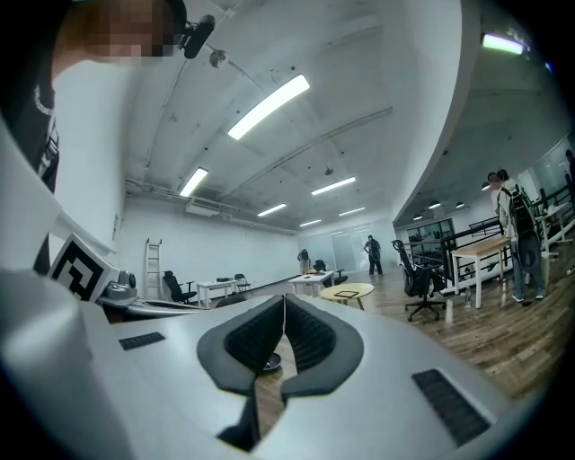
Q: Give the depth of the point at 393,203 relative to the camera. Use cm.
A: 451.6
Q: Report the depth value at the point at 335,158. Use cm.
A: 342.1
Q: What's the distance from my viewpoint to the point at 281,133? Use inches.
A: 90.3
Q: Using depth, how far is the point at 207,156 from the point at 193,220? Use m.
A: 2.362
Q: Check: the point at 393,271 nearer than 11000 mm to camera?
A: yep
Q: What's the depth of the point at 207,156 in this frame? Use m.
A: 2.495
